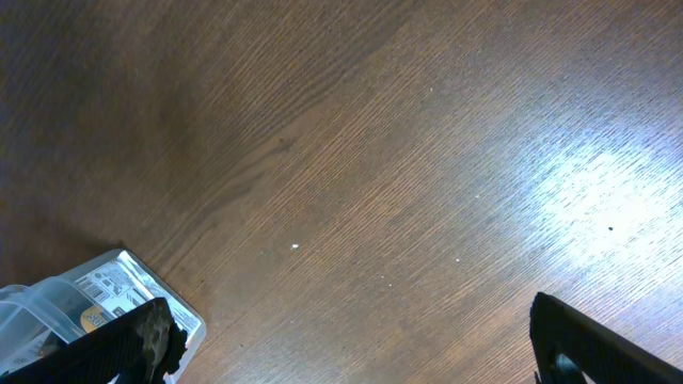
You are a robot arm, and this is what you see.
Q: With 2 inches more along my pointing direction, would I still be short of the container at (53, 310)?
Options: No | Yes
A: Yes
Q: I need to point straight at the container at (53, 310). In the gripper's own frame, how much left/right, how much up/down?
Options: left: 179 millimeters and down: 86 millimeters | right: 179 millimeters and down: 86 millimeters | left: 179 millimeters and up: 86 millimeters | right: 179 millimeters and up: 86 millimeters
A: left: 179 millimeters and down: 86 millimeters
